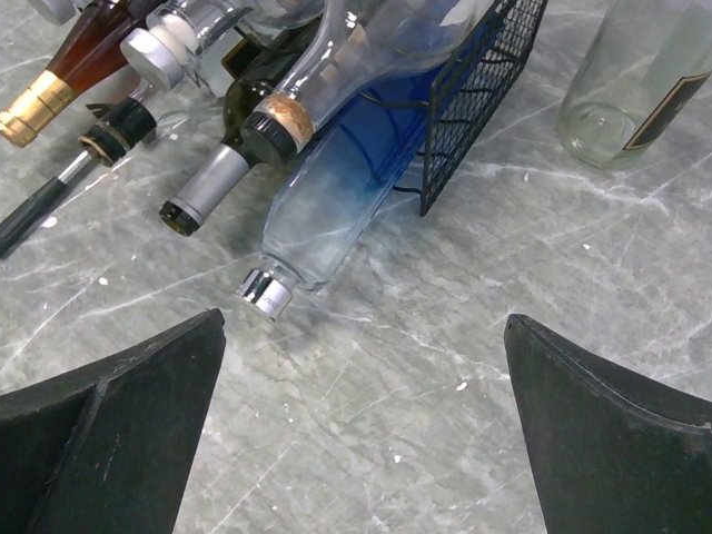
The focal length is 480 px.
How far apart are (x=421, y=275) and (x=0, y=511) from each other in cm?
32.8

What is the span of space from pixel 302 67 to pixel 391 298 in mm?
187

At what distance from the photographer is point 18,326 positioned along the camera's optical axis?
0.384m

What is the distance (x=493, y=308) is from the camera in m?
0.365

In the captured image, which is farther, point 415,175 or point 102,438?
point 415,175

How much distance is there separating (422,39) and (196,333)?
0.220 metres

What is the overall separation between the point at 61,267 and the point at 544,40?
1.581ft

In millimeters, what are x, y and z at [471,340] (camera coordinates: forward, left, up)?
(358, -86, -55)

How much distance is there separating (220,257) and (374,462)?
0.647 ft

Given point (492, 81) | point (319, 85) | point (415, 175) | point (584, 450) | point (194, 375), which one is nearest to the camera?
point (584, 450)

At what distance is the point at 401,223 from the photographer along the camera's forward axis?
1.302 feet

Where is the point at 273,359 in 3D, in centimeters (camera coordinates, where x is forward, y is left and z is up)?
(36.2, 6.1, -6.9)

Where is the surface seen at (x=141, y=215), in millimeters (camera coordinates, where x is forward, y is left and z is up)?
(414, 180, 44)

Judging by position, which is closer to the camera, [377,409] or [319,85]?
[319,85]

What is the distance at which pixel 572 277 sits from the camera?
371 millimetres

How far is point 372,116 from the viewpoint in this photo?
0.348m

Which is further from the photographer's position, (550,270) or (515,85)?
(515,85)

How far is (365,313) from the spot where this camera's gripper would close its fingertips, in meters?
0.222

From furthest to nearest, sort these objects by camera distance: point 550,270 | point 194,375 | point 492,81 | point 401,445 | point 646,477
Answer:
point 492,81 > point 550,270 > point 401,445 > point 194,375 > point 646,477

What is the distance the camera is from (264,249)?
31.2cm

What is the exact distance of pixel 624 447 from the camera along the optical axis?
0.240 ft

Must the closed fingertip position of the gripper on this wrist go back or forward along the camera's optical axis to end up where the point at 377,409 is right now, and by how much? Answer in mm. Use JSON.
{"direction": "forward", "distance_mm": 194}

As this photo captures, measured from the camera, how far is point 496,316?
36.3 cm

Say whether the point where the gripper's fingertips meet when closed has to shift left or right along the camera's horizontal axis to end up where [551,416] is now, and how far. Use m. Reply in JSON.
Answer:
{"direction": "right", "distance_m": 0.042}

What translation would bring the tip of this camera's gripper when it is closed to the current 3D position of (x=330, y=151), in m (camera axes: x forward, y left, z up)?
(0.181, 0.019, 0.097)

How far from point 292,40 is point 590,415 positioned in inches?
14.36

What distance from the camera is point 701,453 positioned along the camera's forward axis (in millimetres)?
55
